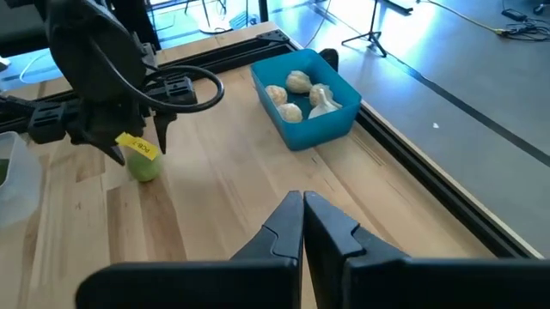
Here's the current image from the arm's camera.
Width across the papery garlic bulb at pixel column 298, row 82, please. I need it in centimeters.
4.4
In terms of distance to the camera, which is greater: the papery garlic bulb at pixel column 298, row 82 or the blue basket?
papery garlic bulb
